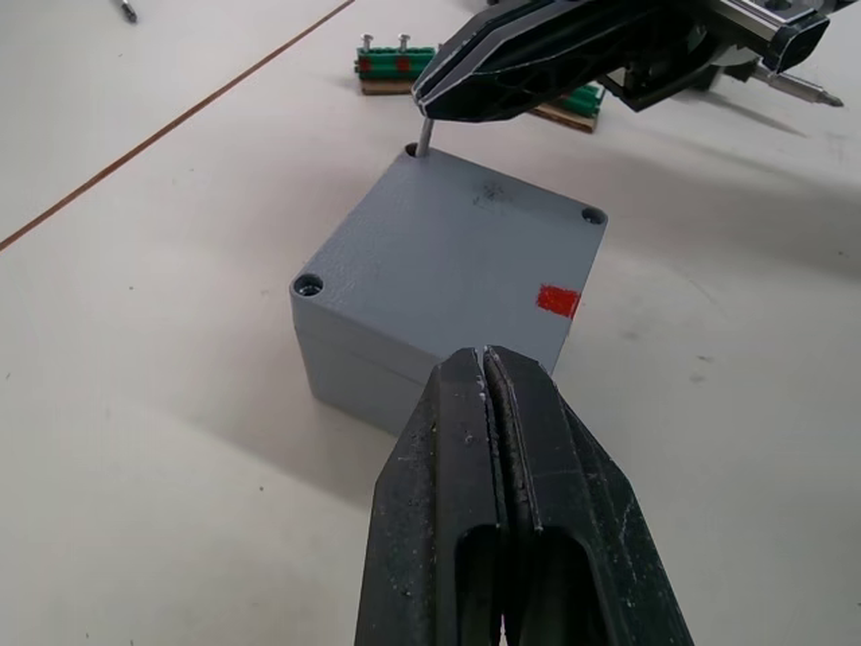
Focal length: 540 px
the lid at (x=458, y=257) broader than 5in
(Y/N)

N

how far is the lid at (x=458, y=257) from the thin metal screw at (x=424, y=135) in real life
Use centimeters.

roughly 5cm

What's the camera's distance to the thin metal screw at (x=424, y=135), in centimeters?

roughly 17cm

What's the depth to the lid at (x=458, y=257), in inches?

roughly 6in

